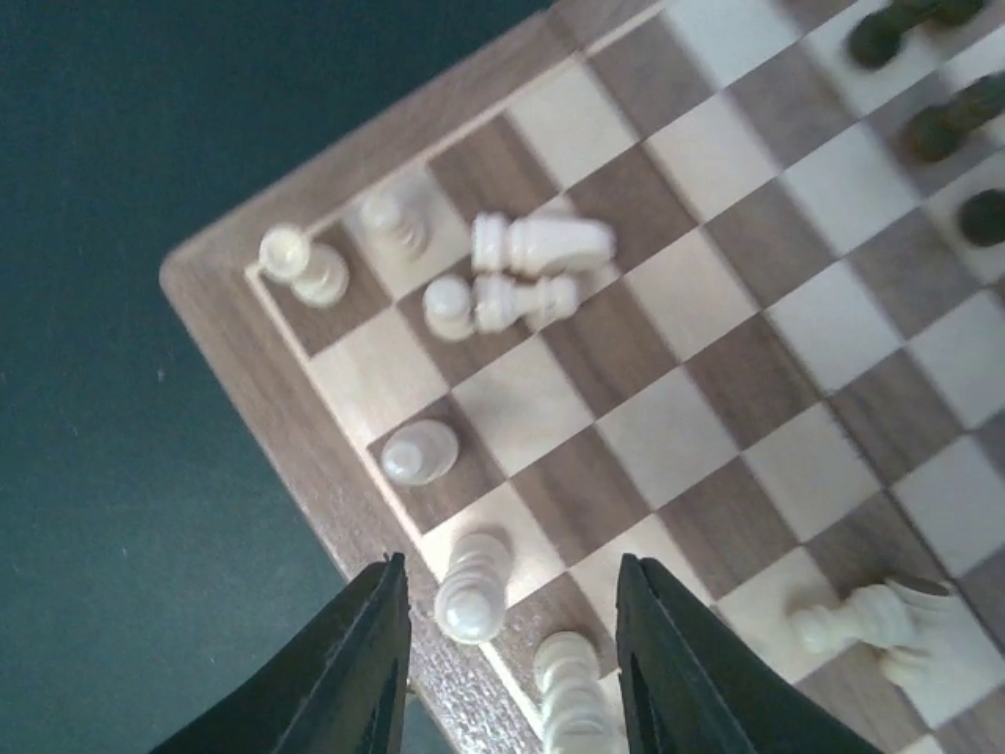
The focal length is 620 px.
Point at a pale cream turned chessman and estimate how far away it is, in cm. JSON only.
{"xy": [299, 263], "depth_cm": 15.2}
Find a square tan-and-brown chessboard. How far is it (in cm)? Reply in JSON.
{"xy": [765, 407], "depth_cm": 17.6}
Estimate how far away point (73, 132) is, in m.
0.214
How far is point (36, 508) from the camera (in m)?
0.205
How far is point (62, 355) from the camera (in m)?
0.209
